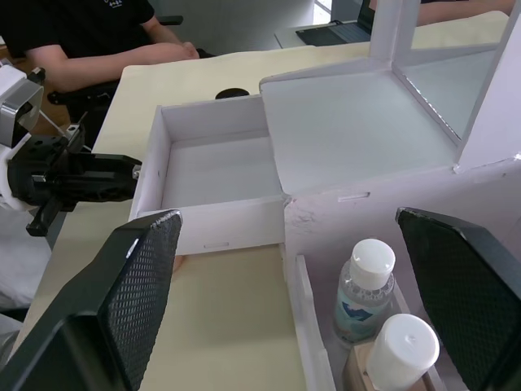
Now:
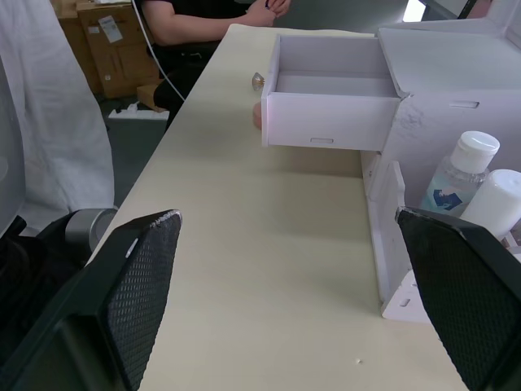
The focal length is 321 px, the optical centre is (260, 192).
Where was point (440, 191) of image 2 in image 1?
[347, 305]
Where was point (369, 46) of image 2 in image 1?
[255, 106]
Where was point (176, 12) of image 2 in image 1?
[69, 56]
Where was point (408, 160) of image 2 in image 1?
[314, 251]
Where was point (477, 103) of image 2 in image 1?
[367, 192]
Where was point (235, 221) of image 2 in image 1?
hidden
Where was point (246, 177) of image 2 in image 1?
hidden
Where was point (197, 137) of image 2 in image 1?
[94, 236]
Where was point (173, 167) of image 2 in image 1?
hidden
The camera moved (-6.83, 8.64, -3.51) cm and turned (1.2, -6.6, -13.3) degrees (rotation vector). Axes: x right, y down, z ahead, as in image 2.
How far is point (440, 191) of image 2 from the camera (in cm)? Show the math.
Same point in image 1: (347, 305)
Lens distortion: small
Corrected for the turn = (347, 305) rotated by (-1.2, 6.6, 13.3) degrees = (358, 339)
Shift in y = 339 − 191 = 148 px
Pixels from centre = 339 − 192 = 147 px
Depth = (focal length × move down − pixels from centre × move ahead) ÷ shift = (321 × 8.64 − 147 × (-3.51)) ÷ 148 = (2773.44 − (-515.97)) ÷ 148 = 3289.41 ÷ 148 = 22.2 cm
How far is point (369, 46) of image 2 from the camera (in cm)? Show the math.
Same point in image 1: (255, 106)
Lens distortion: small
Corrected for the turn = (255, 106) rotated by (-1.2, 6.6, 13.3) degrees = (311, 118)
Shift in y = 118 − 46 = 72 px
Pixels from centre = 118 − 192 = -74 px
Depth = (focal length × move down − pixels from centre × move ahead) ÷ shift = (321 × 8.64 − (-74) × (-3.51)) ÷ 72 = (2773.44 − 259.74) ÷ 72 = 2513.7 ÷ 72 = 34.9 cm
